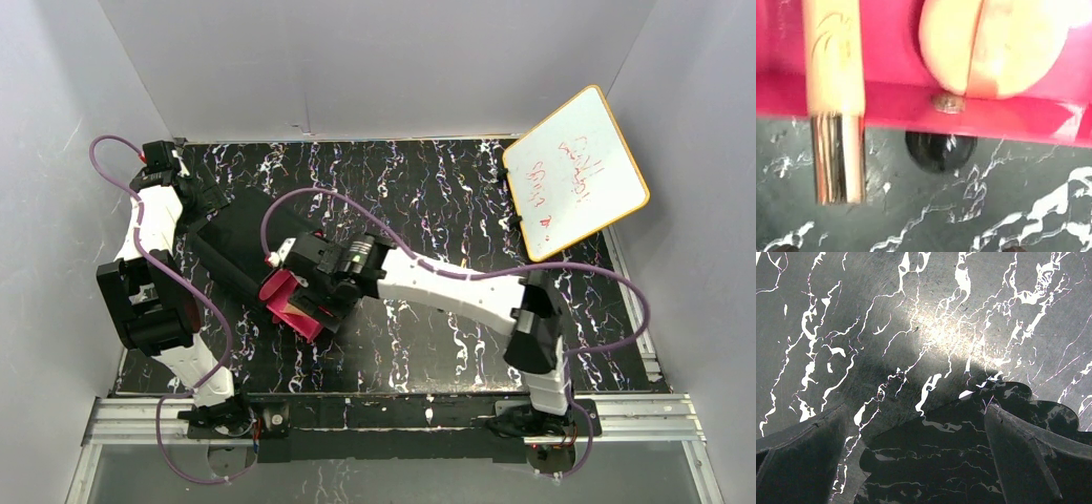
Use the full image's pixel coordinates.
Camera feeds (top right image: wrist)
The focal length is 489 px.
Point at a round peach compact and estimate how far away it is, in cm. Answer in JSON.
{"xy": [991, 23], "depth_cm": 18.5}
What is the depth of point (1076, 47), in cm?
20.5
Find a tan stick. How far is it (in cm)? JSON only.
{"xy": [833, 47], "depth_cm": 15.4}
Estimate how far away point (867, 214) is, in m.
0.304
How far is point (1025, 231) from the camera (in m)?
0.319
